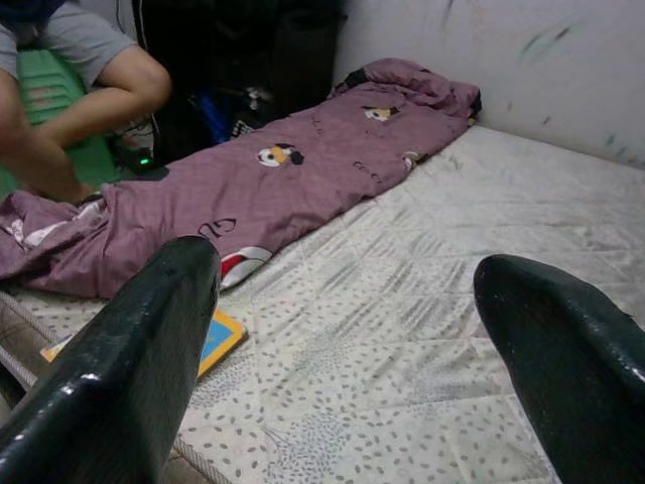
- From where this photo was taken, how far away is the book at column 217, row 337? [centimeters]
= 53.0
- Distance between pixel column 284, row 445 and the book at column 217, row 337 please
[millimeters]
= 165
